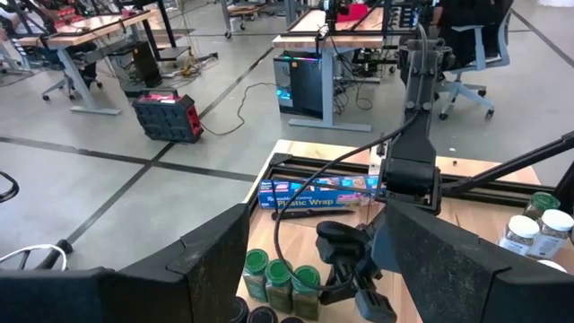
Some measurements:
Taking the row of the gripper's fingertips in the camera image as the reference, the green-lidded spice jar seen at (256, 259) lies below it.
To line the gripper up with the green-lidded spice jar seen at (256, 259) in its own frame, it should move 66 mm to the left and 262 mm down.
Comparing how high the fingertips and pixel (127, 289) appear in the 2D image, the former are higher.
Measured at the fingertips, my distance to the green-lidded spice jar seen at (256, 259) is 408 mm.
